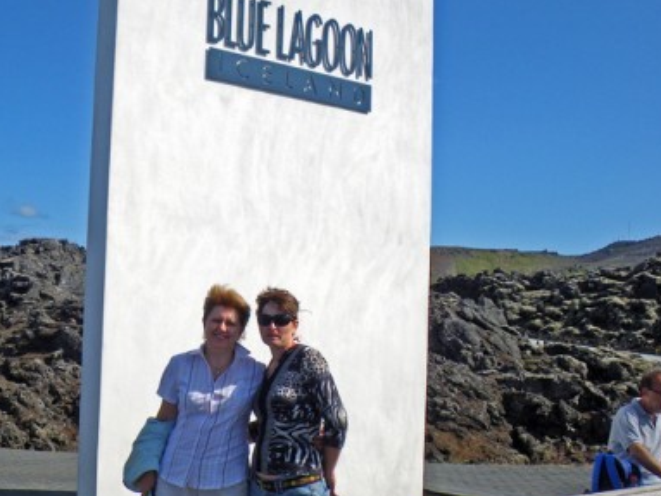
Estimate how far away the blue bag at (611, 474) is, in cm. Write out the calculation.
Edges: (591, 474), (640, 473)
Real size ~ 32.9 cm
Size in the image = sqrt((640 - 591)**2 + (474 - 473)**2) = 49 px
Focal length ~ 1050 px
Depth = focal length * real size / size in the image = 1050 * 32.9 / 49 = 705.0 cm
